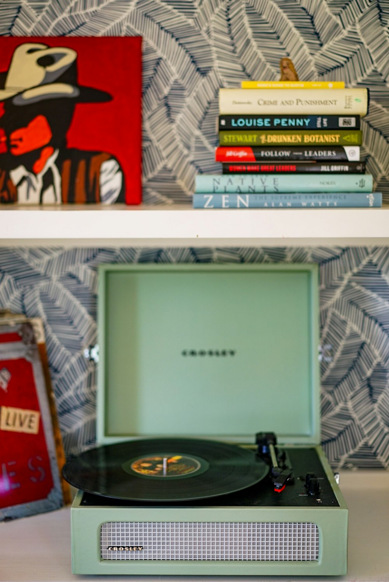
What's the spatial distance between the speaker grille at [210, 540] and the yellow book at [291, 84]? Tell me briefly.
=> Estimated: 0.65 m.
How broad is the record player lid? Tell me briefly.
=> 0.36 m wide.
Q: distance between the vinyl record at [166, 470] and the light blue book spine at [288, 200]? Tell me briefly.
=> Straight line: 0.42 m.
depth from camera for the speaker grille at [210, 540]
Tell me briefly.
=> It's roughly 1.18 m from the lens.
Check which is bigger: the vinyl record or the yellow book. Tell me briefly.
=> That would be the vinyl record.
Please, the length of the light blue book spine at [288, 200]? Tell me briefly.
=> It's 0.26 m long.
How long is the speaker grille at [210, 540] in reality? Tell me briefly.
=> Approximately 0.29 m.
